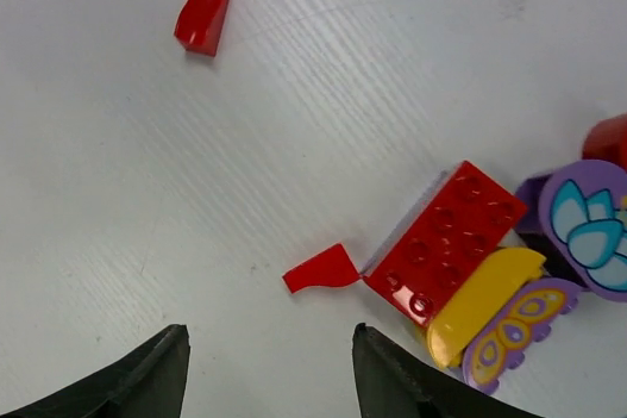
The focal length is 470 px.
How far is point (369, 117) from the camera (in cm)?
22.1
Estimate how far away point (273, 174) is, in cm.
22.9
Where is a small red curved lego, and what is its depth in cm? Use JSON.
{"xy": [202, 16], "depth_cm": 21.4}
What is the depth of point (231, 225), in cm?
23.4
